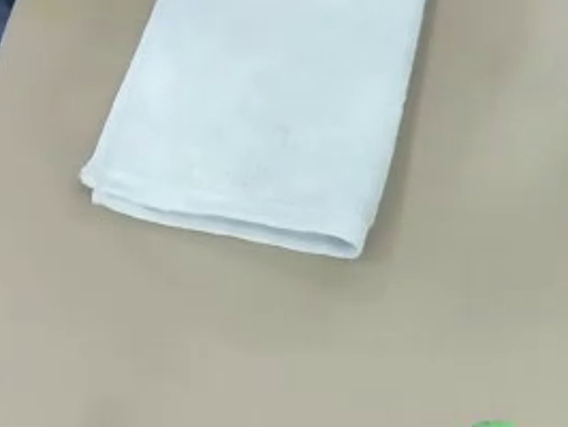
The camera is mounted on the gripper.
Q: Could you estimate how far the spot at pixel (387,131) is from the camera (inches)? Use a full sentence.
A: The z-distance from the camera to the spot at pixel (387,131) is 18 inches.
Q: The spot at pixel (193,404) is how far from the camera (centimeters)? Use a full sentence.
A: Relative to the camera, the spot at pixel (193,404) sits at a depth of 42 centimeters.
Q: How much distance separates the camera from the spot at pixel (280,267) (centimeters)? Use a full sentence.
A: In this image, the depth of the spot at pixel (280,267) is roughly 45 centimeters.
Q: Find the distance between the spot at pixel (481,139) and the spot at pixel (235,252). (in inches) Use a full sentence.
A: From the spot at pixel (481,139) to the spot at pixel (235,252) it is 7 inches.
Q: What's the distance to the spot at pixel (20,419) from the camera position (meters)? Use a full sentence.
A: The camera sees the spot at pixel (20,419) at a depth of 0.42 meters.
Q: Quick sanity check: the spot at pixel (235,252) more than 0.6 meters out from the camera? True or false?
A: False.
